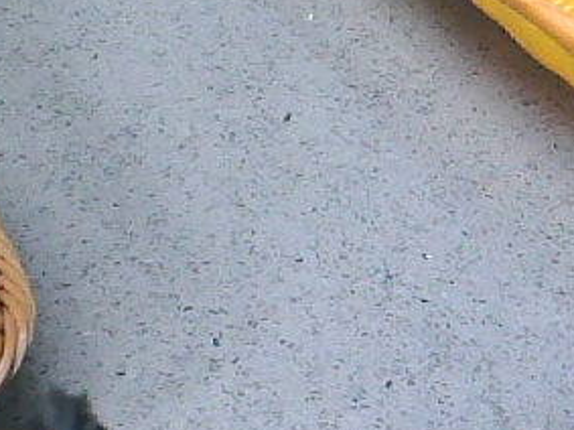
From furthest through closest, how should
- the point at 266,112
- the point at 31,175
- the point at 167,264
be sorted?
the point at 266,112 → the point at 31,175 → the point at 167,264

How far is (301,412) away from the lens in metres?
0.330

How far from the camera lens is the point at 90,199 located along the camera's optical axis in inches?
15.52

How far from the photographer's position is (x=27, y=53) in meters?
0.451

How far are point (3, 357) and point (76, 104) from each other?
184 millimetres

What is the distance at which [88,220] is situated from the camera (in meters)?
0.387

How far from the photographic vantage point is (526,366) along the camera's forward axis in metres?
0.341

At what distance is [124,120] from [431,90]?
0.131 meters

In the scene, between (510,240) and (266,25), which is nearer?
(510,240)

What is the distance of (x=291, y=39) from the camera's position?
459mm

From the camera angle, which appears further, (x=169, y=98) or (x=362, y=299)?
(x=169, y=98)

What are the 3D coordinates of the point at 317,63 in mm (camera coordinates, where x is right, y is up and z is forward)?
(14, 68, 449)

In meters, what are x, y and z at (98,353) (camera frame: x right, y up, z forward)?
(-0.064, -0.047, 0.346)

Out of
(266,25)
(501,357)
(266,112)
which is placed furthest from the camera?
(266,25)

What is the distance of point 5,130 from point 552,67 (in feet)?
0.740

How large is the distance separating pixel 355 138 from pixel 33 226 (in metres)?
0.132

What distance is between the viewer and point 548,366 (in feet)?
1.119

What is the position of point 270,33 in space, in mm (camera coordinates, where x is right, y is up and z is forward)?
(-7, 83, 463)

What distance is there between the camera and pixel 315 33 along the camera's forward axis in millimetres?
463

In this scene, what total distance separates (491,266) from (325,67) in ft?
0.422

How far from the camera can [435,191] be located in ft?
1.302

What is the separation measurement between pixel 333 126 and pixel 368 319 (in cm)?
10.1
